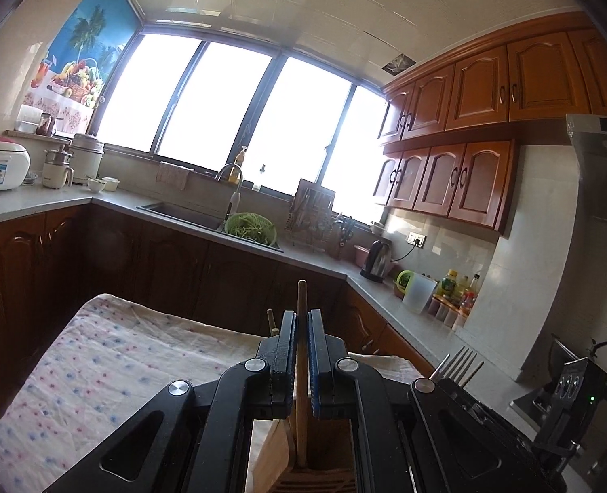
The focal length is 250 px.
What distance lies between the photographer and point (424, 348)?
2.142ft

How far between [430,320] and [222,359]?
0.897m

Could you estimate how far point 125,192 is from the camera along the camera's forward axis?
1.294m

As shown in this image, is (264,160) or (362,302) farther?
(264,160)

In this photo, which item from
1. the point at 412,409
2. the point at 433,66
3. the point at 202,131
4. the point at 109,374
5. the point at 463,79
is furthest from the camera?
the point at 202,131

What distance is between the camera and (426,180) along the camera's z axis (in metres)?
1.272

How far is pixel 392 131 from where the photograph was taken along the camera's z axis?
5.096 feet

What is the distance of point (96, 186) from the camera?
1015mm

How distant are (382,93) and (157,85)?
190.4cm

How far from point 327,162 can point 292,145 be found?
0.313 meters

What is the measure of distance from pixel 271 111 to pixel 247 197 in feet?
2.450

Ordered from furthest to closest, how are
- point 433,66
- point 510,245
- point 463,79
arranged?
1. point 433,66
2. point 463,79
3. point 510,245

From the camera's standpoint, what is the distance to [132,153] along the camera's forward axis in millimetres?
1477

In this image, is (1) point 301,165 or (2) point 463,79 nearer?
(2) point 463,79

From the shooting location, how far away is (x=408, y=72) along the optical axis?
1.372 metres

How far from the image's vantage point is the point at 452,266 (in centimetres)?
125.4

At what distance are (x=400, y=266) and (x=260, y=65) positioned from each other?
1.941 m

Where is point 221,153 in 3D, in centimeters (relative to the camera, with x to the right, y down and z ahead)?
(-61.5, -70.6, 172.9)

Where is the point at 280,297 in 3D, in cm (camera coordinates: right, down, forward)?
(-11.8, 25.8, 125.2)

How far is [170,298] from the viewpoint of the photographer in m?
1.126

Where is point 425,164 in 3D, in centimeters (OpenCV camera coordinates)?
(73.0, -49.5, 130.8)

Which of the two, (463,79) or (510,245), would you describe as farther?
(463,79)

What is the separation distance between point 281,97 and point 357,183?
0.940m
